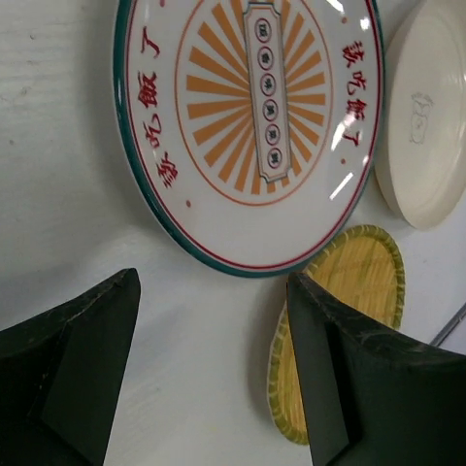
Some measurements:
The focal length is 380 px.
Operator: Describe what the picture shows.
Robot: A dark two-fingered gripper hovers over a pale surface holding a round plate with red Chinese characters, a cream dish and a yellow item with a green edge.
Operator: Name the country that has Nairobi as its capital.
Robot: Nairobi is the capital of Kenya.
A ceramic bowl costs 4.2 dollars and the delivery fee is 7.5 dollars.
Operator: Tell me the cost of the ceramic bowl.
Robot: The ceramic bowl costs 4.2 dollars.
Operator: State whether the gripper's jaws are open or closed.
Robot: open
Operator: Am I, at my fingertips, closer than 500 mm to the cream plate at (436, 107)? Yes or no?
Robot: Yes.
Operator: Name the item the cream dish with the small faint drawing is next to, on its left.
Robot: It is next to the round plate with red Chinese characters.
